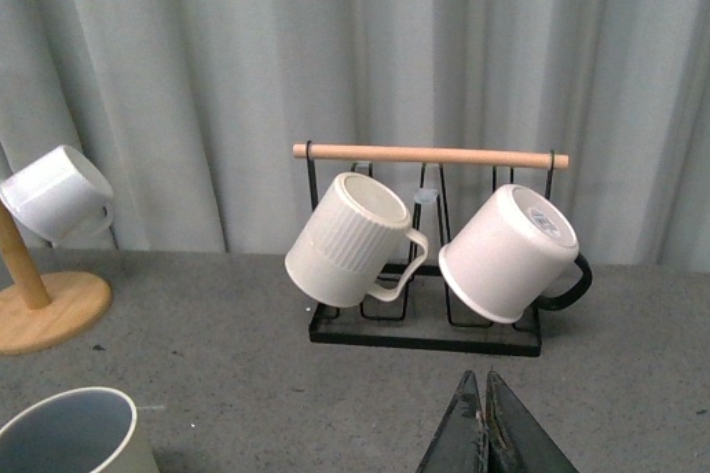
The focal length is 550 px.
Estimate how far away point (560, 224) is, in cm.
46.3
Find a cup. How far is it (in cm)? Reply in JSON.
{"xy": [336, 259], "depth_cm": 46.3}
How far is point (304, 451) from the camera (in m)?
0.428
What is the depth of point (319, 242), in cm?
46.5
